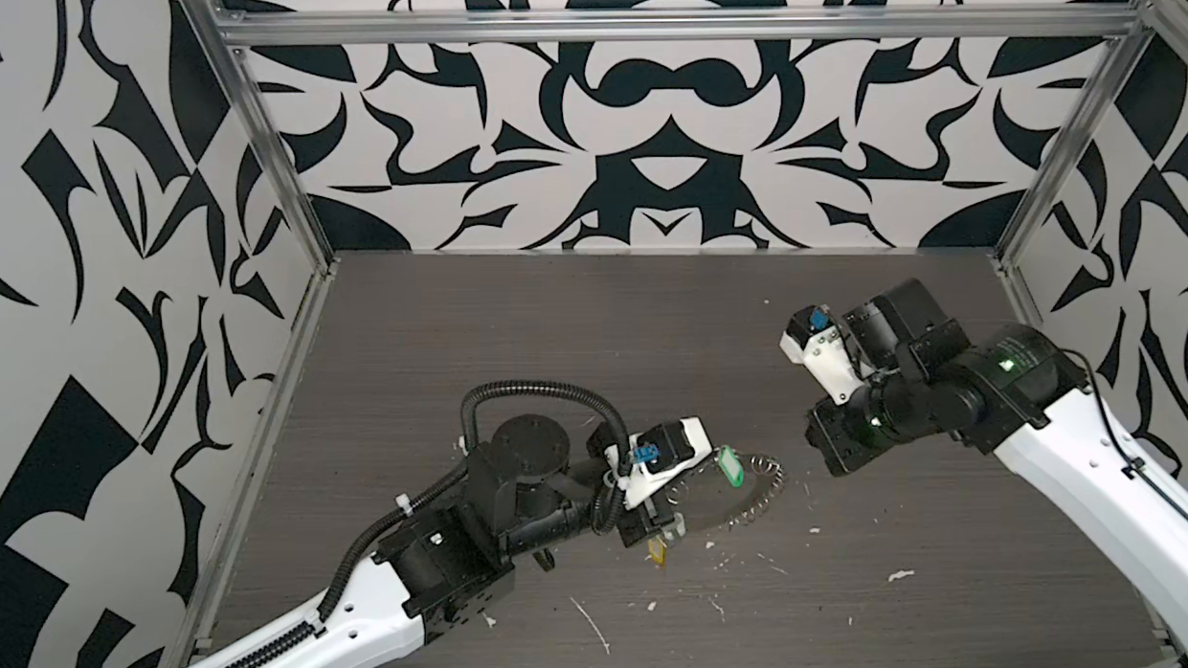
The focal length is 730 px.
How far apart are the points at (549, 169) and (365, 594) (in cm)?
78.1
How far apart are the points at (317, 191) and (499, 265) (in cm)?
31.1
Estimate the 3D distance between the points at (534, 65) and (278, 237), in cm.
49.8
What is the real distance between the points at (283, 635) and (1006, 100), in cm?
110.4
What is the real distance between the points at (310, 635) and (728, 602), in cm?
52.8
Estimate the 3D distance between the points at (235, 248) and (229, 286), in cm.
5.8
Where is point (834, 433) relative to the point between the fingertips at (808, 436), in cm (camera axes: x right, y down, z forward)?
-0.2, -1.9, -10.3
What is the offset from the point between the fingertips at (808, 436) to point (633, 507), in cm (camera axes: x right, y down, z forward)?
-17.9, 3.5, -15.2
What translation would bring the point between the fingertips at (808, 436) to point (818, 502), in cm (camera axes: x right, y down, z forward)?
6.2, 11.8, 20.7
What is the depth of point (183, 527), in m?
0.906
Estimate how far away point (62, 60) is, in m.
0.711
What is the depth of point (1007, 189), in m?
1.184
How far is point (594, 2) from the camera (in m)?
0.932
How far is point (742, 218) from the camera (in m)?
1.226
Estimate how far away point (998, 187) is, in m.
1.173
